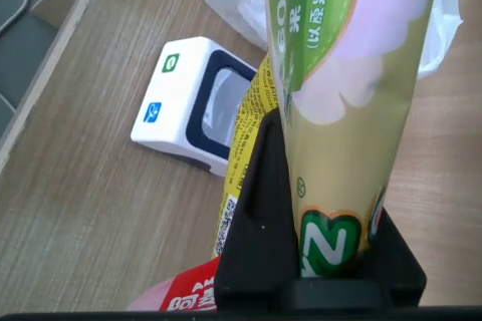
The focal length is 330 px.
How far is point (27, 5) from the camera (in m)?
0.763
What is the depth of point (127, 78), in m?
0.271
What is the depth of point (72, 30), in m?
0.242
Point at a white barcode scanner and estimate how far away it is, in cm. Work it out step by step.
Location: (201, 76)
Edges: (176, 155), (217, 44)
Span in the image = √((217 − 176)² + (155 − 44)²) = 118 px
Actual span ≈ 9.8 cm
Distance = focal length × actual span ÷ span in the image = 330 × 9.8 ÷ 118 = 27.4 cm
